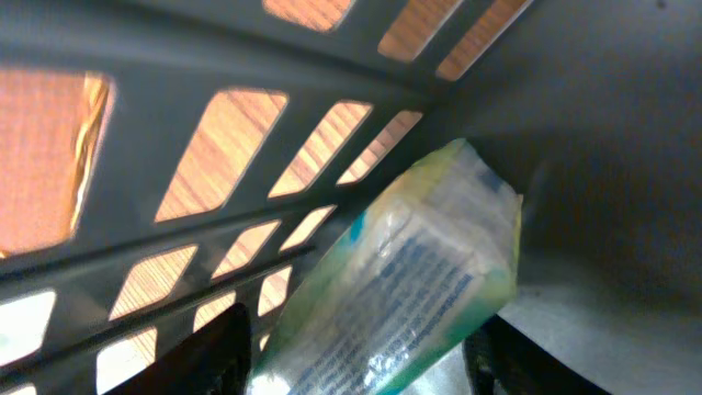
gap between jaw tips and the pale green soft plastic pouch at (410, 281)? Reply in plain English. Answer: The straight-line distance between the gripper tips and the pale green soft plastic pouch is 42 mm.
